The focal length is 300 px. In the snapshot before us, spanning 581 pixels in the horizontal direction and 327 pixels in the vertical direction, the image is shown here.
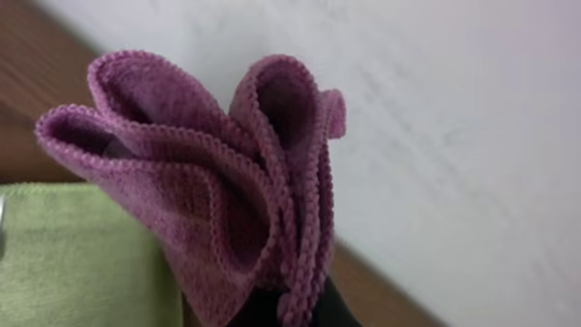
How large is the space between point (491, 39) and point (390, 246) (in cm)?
23.3

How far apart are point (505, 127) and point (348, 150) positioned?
123 mm

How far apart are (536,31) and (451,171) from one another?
0.118 metres

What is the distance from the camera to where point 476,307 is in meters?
0.371

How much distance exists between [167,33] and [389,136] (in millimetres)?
208

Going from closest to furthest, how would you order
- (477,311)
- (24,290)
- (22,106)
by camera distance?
(24,290) < (22,106) < (477,311)

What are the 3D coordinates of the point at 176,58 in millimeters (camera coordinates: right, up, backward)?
(-103, 94, -261)

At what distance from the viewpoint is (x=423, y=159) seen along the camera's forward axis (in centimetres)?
26.0

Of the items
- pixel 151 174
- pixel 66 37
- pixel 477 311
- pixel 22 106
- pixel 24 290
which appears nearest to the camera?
pixel 151 174

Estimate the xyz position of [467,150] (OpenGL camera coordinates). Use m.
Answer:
(0.145, 0.012, -0.243)

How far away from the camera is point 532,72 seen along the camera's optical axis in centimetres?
19.6

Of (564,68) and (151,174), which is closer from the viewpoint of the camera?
(151,174)

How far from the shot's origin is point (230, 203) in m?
0.110

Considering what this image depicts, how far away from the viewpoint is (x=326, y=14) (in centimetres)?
20.5

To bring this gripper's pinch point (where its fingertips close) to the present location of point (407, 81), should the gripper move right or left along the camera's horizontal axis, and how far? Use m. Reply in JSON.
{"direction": "right", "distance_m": 0.087}

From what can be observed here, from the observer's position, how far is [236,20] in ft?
0.736

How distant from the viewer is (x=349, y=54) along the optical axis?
0.715 ft

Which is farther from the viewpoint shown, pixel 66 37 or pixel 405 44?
pixel 66 37

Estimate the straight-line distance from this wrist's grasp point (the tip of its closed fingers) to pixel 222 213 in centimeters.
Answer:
3.3

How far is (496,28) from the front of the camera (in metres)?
0.184

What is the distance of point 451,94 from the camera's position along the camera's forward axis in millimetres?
218

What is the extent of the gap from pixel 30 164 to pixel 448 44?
30.0 cm

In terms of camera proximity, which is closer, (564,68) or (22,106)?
(564,68)

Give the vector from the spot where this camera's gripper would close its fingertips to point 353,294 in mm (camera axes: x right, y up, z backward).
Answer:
(70, -115, -240)

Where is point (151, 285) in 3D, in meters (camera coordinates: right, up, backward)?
(-0.106, -0.091, -0.219)

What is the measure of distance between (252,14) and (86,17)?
155 millimetres

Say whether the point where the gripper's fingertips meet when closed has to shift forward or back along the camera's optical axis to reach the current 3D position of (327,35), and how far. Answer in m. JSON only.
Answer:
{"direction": "forward", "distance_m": 0.119}
